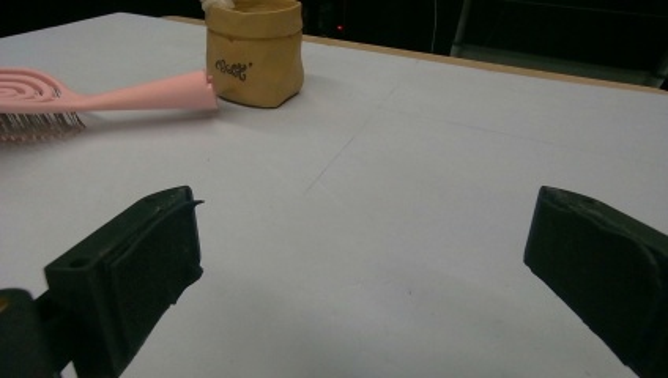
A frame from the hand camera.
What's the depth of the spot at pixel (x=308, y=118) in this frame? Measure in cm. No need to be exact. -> 28
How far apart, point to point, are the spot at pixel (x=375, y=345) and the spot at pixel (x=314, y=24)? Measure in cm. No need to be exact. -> 190
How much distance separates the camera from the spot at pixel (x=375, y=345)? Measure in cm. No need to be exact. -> 13
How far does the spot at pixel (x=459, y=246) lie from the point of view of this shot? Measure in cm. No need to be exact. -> 17
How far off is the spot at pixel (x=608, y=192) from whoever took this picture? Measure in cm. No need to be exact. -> 21
